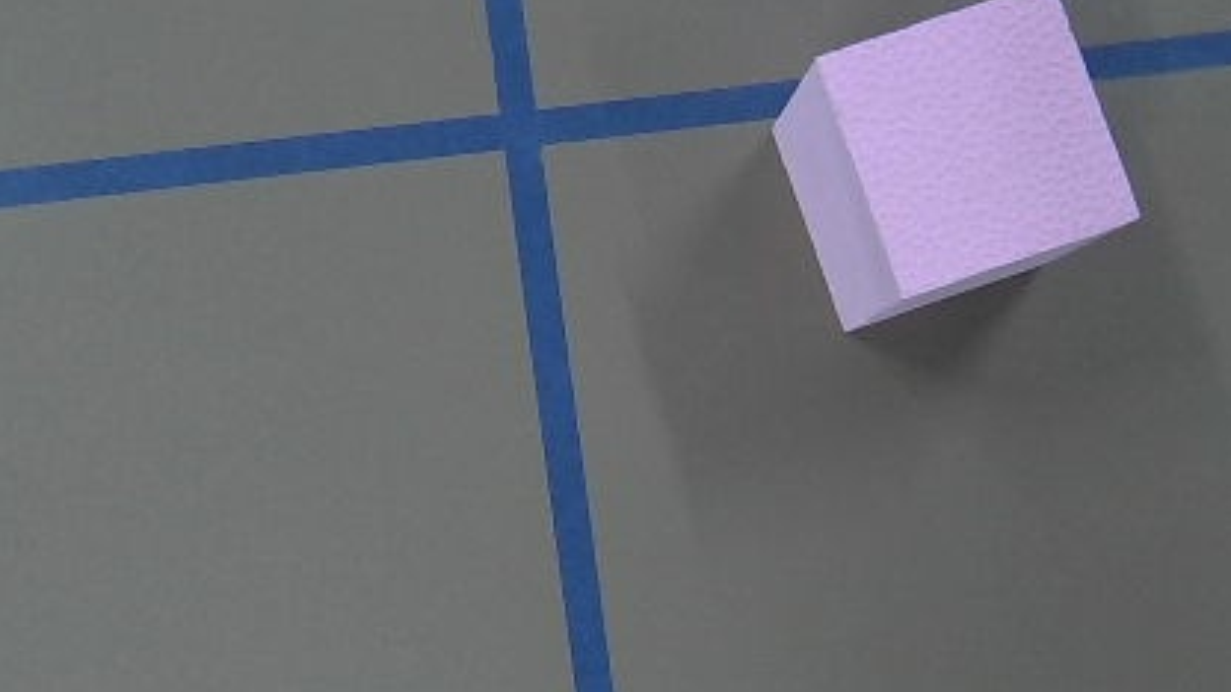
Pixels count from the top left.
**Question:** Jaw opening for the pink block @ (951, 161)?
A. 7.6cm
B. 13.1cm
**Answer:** A.

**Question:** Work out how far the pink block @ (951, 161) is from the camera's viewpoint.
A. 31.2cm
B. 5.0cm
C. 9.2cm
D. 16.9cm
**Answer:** A.

